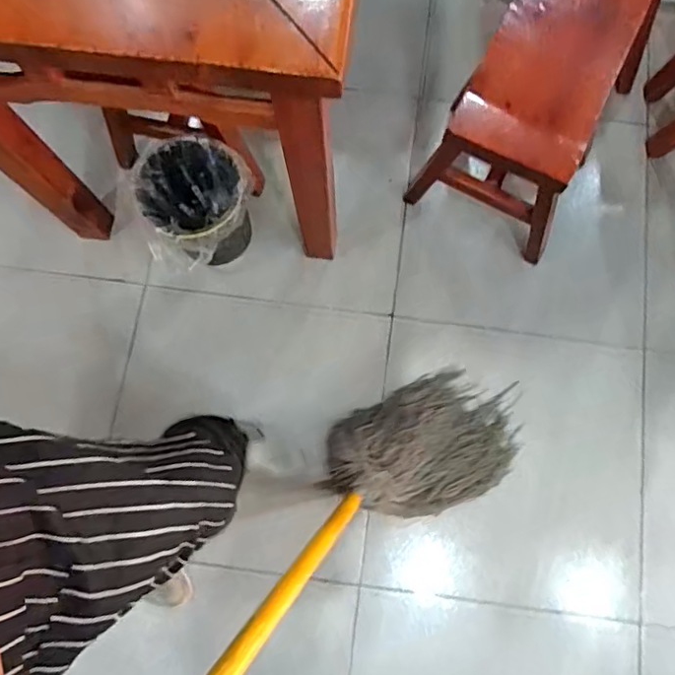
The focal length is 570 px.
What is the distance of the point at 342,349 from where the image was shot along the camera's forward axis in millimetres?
1369

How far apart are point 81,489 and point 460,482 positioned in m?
0.881

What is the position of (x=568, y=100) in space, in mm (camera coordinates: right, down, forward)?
(411, -423, 985)

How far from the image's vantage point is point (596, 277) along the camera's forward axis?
1.377 metres

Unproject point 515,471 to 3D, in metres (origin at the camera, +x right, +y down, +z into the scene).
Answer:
(0.409, 0.306, 1.287)

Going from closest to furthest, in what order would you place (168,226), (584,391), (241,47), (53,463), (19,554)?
1. (19,554)
2. (53,463)
3. (241,47)
4. (168,226)
5. (584,391)

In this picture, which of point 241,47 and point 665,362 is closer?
point 241,47

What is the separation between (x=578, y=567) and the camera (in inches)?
49.96

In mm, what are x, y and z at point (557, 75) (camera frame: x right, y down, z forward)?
(393, -468, 987)

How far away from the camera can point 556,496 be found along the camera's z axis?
49.52 inches

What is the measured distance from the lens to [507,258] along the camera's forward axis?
54.85 inches

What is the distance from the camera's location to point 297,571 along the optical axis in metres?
0.892

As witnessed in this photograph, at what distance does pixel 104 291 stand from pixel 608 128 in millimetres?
1340

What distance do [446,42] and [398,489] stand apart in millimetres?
1205

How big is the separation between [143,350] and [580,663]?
1.208 m

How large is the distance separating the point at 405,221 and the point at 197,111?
0.683 m

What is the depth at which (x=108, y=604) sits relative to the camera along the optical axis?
1.829ft

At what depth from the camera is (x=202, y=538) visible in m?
0.757

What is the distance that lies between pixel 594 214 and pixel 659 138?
0.235 m

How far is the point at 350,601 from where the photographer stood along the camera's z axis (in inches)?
47.33

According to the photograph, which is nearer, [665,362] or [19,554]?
[19,554]

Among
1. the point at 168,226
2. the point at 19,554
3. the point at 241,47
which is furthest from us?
the point at 168,226

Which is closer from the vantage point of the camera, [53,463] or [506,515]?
[53,463]
